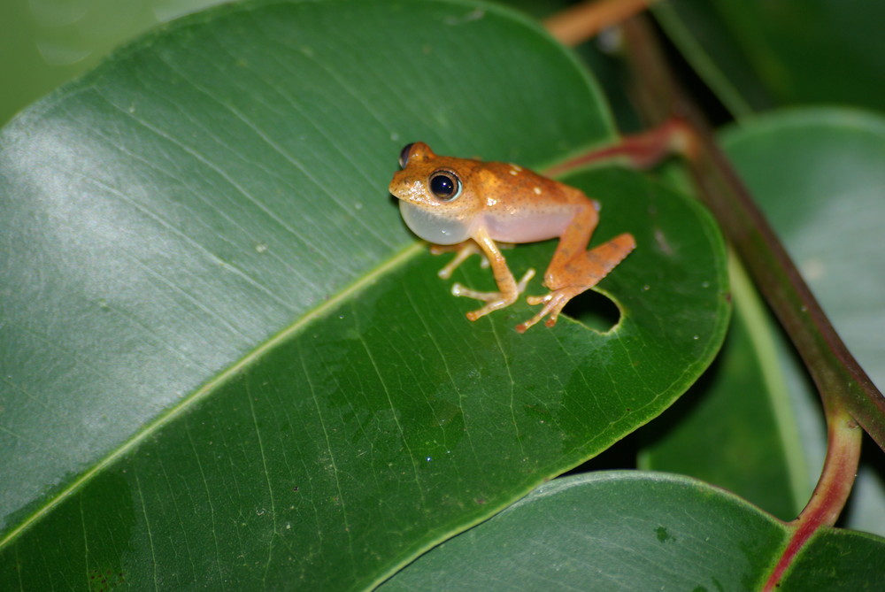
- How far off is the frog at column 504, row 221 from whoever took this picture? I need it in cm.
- Close to 9.0 cm.
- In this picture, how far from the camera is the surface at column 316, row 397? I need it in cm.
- Looks like 7.4 cm.
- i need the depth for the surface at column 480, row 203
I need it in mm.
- Estimated at 88 mm.
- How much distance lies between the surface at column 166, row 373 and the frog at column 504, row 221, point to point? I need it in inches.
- They're about 1.4 in apart.
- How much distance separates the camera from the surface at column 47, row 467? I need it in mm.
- I'd say 71 mm.
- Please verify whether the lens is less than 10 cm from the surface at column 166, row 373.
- Yes.
